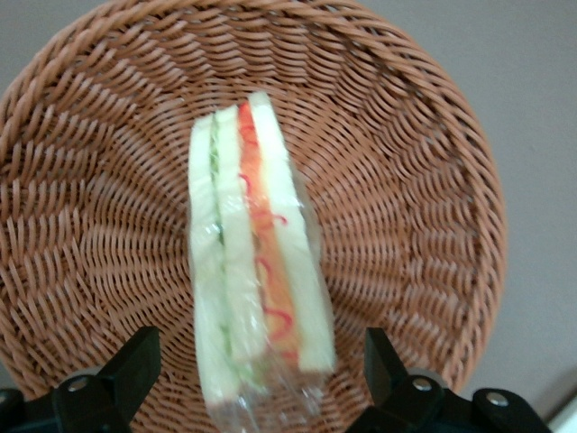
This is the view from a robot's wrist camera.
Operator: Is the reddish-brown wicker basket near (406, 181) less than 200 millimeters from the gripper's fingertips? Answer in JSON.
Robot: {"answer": true}
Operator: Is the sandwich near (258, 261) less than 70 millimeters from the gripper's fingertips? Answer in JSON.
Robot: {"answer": true}
